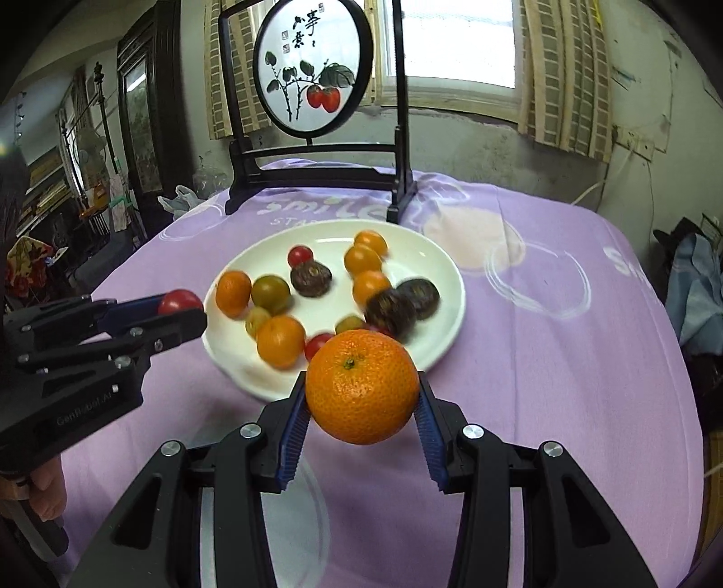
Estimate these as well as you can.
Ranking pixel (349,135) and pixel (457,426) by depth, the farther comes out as pixel (349,135).
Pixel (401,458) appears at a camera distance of 6.8 in.
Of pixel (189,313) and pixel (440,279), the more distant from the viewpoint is pixel (440,279).
